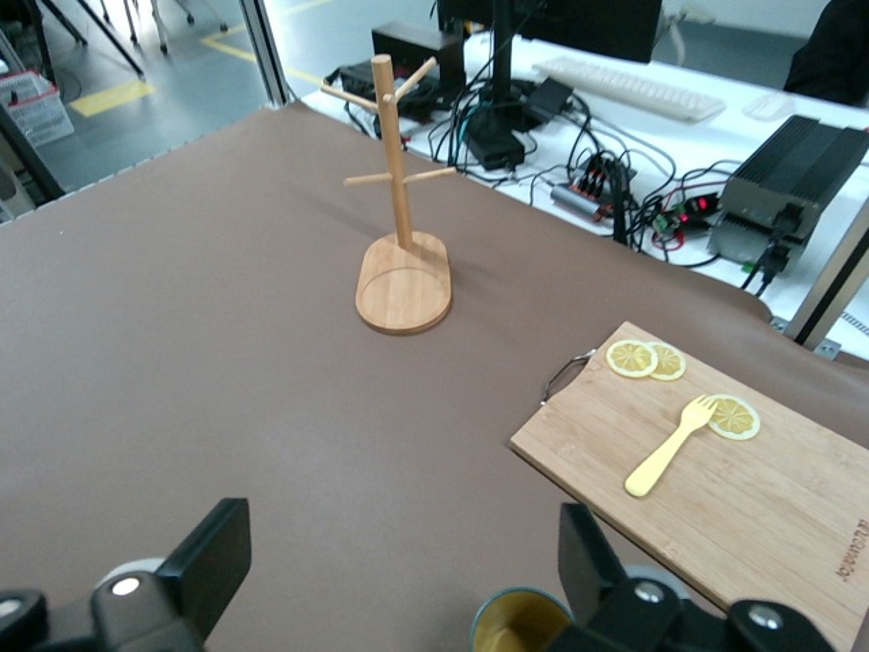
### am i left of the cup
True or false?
true

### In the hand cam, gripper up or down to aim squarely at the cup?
down

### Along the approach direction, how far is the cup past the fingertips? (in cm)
approx. 25.3 cm

